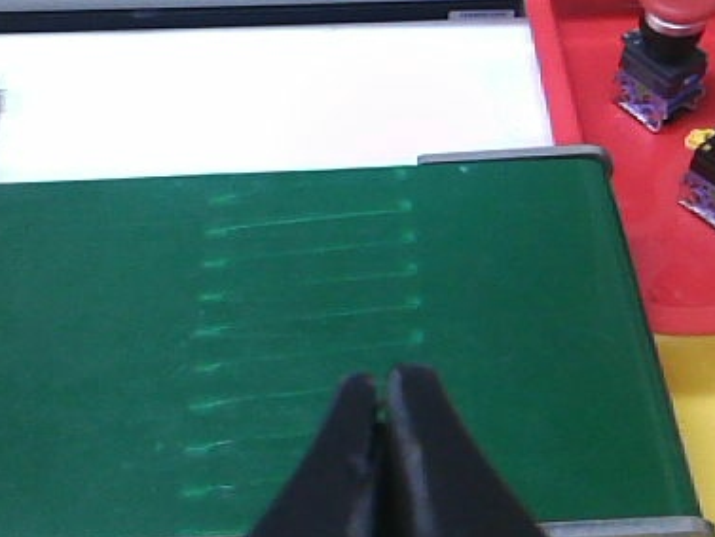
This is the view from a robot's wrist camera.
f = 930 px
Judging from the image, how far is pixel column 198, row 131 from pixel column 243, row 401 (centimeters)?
roughly 21.2 centimetres
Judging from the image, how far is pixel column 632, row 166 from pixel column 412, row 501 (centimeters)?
roughly 40.0 centimetres
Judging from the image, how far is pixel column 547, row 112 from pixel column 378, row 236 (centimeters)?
roughly 17.2 centimetres
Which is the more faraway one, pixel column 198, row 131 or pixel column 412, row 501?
Pixel column 198, row 131 is more distant.
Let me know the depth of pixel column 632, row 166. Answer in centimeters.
Somewhere near 45.7 centimetres.
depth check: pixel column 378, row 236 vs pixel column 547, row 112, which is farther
The farther one is pixel column 547, row 112.
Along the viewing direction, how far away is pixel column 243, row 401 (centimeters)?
31.7 centimetres, roughly.
